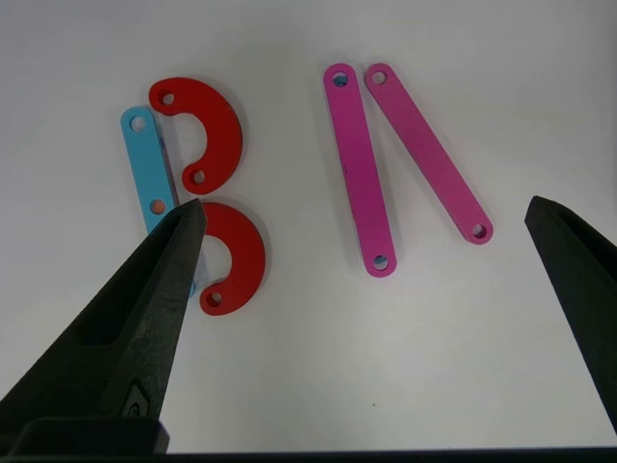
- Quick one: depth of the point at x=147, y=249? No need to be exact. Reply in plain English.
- It's about 10 cm away.
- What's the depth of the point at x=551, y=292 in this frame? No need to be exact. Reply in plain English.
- 26 cm from the camera.
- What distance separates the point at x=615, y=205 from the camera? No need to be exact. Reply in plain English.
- 25 cm from the camera.
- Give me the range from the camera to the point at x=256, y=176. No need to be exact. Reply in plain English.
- It's roughly 27 cm from the lens.
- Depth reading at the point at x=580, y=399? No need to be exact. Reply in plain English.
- Close to 26 cm.
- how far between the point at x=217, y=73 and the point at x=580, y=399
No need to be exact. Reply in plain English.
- Estimated: 32 cm.
